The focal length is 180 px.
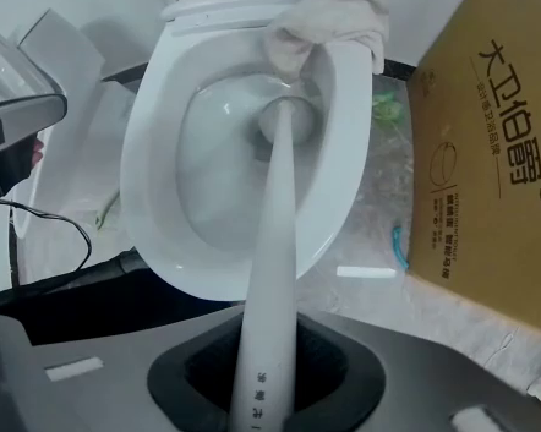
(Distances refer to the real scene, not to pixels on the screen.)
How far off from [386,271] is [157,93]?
30.95 inches

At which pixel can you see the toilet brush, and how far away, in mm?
(269,263), 95 mm

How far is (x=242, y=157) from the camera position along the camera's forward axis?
1.549 feet

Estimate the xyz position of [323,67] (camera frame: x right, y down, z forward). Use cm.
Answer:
(7.9, -21.8, 22.4)

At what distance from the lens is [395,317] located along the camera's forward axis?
56.8 cm

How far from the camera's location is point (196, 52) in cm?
24.5

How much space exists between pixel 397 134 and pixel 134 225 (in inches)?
32.94

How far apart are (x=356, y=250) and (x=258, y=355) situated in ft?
2.013

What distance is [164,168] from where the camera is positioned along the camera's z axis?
0.260 metres

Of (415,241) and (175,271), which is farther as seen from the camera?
(415,241)

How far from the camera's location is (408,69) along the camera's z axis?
528mm

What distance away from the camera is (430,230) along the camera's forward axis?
1.538 feet

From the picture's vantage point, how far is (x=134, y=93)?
645 millimetres

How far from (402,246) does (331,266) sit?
0.271 m

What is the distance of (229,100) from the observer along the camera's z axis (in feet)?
1.252

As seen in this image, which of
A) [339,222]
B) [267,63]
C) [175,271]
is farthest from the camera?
[267,63]

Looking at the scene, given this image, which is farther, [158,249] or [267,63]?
[267,63]

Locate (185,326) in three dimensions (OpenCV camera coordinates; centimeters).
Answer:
(-3.6, 4.7, 6.8)
